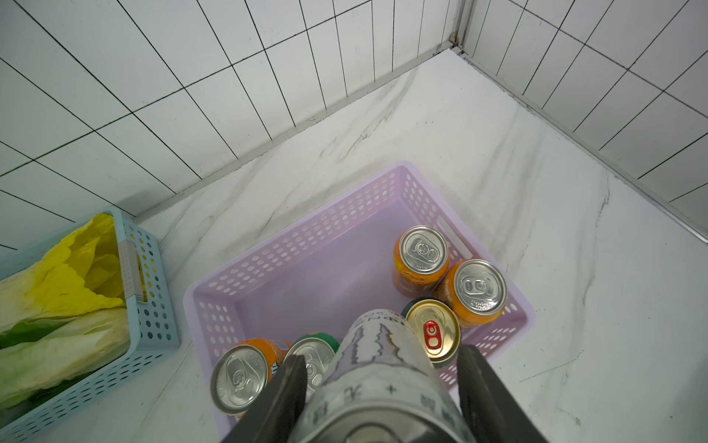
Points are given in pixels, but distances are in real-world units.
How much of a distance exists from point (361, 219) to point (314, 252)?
0.287ft

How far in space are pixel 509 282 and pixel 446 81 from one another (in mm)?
418

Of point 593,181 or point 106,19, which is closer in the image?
point 106,19

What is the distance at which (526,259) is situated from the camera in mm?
372

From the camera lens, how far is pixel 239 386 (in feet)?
0.739

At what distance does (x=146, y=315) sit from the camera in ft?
1.012

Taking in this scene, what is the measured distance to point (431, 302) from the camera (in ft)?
0.813

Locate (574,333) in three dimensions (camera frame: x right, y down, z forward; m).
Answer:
(0.279, 0.139, 0.333)

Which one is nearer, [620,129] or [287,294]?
[287,294]

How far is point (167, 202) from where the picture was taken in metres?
0.436

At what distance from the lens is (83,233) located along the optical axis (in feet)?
1.042

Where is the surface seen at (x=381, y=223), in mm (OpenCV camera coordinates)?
(24, 1, 398)

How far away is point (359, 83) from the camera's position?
1.725 ft

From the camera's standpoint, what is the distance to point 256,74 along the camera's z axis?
1.322ft

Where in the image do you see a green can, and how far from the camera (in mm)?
(312, 354), 231 mm

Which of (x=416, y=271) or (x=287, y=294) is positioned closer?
(x=416, y=271)

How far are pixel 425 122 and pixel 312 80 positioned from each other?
23.0 cm

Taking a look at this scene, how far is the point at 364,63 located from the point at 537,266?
1.559ft
